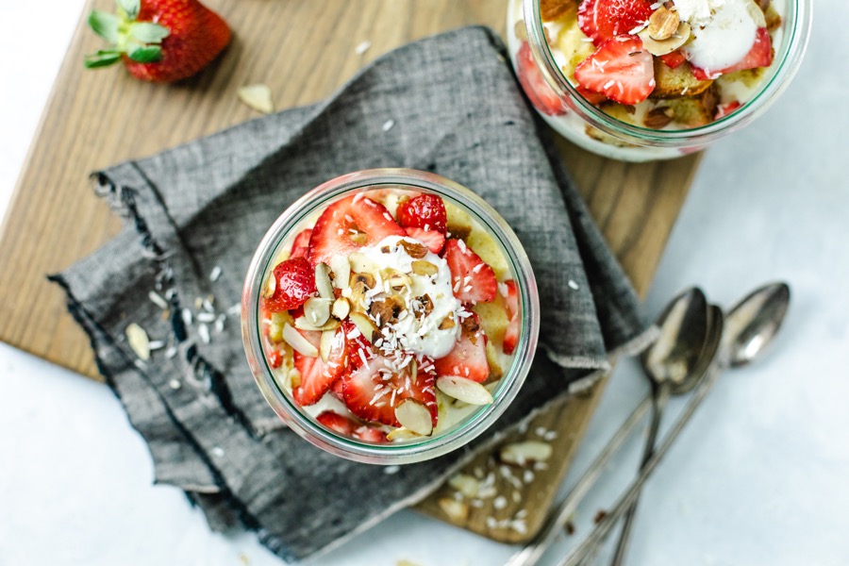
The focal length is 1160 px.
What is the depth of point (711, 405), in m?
0.55
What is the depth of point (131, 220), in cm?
48.4
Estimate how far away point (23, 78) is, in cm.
54.4
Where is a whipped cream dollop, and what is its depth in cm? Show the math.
Position in the image: (412, 296)
Opposite edges: (385, 238), (441, 357)
Apparent size = √((441 − 385)² + (357 − 238)²) = 132 px
Actual size ≈ 4.5 cm
Depth = focal length × actual size / apparent size = 1160 × 4.5 / 132 = 39.5 cm
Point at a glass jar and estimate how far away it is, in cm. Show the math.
Position in the image: (304, 220)
Opposite edges: (346, 174), (431, 457)
Apparent size = √((431 − 346)² + (457 − 174)²) = 295 px
Actual size ≈ 11.0 cm
Depth = focal length × actual size / apparent size = 1160 × 11.0 / 295 = 43.3 cm
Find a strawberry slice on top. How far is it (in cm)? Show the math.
Position in the image: (350, 227)
Opposite edges: (309, 244), (389, 213)
Apparent size = √((389 − 309)² + (244 − 213)²) = 86 px
Actual size ≈ 3.0 cm
Depth = focal length × actual size / apparent size = 1160 × 3.0 / 86 = 40.5 cm
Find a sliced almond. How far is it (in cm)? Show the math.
Position in the image: (464, 390)
Opposite edges: (437, 380), (492, 400)
Apparent size = √((492 − 437)² + (400 − 380)²) = 59 px
Actual size ≈ 2.1 cm
Depth = focal length × actual size / apparent size = 1160 × 2.1 / 59 = 41.3 cm
